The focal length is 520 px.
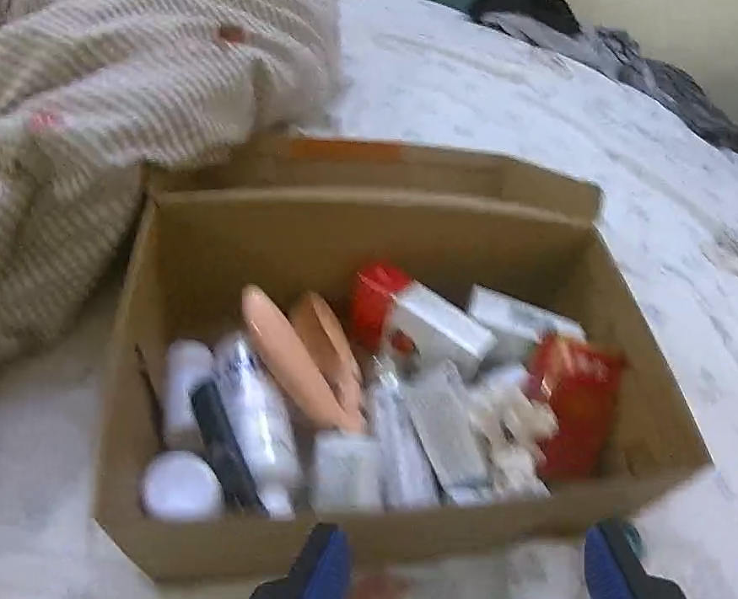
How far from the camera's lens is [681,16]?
851 millimetres

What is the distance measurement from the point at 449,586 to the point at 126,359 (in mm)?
199

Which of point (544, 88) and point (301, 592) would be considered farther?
point (544, 88)

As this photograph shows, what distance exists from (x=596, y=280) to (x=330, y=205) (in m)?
0.176

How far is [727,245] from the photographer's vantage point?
1.727ft

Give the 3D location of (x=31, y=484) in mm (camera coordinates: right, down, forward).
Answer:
(-204, 93, 246)

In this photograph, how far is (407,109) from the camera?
602 mm

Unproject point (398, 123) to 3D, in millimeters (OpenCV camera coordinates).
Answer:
(27, -202, 571)

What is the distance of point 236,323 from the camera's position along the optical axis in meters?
0.343

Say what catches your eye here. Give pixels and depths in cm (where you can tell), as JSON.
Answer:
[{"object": "rumpled striped blanket", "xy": [1, 158]}, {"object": "open cardboard box", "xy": [379, 527], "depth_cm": 18.6}]

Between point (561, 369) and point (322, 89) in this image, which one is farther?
point (322, 89)

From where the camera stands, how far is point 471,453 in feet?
0.865

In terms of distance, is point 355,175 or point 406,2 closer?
point 355,175

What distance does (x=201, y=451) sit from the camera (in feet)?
0.876

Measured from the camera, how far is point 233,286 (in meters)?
0.325

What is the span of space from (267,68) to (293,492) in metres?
0.296

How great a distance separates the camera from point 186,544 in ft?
0.587

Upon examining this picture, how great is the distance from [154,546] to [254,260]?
179 mm
